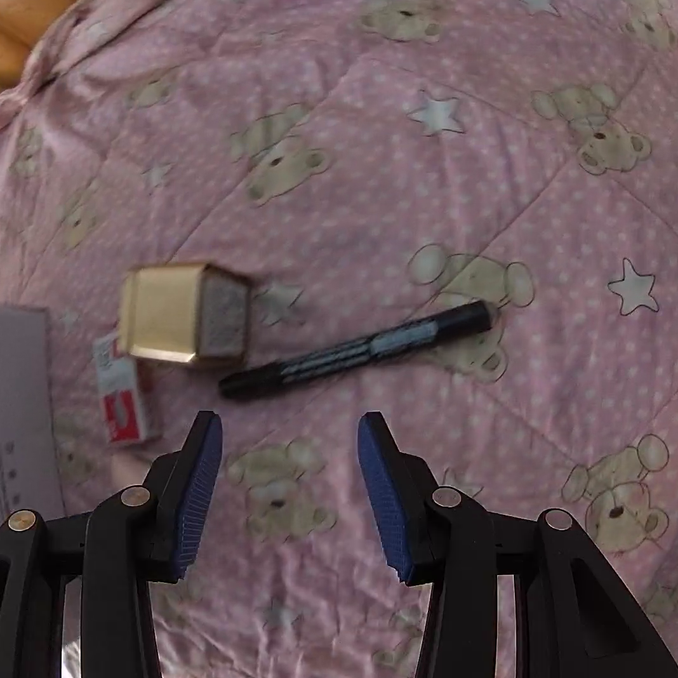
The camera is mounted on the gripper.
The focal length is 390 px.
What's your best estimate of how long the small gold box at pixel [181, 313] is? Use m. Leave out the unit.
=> 0.067
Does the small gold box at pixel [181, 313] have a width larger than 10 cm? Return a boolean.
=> False
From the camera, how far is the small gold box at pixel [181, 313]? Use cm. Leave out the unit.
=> 17.2
